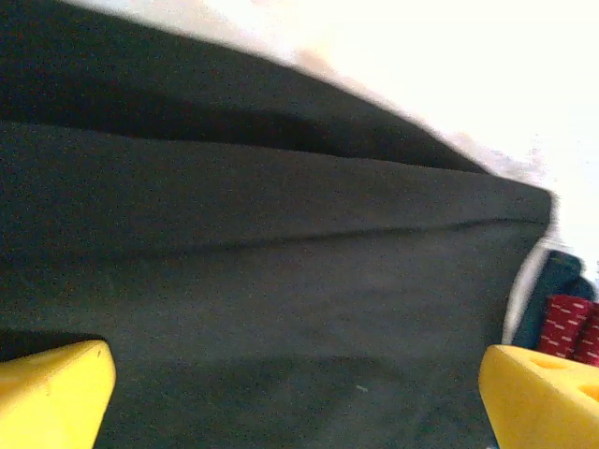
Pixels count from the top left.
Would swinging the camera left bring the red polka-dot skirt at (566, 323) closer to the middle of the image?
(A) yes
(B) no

(B)

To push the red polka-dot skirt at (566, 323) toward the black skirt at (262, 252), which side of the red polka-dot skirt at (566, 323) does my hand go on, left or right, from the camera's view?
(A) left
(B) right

(B)

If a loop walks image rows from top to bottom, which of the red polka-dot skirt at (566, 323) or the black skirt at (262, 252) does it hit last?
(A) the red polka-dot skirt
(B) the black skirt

(A)

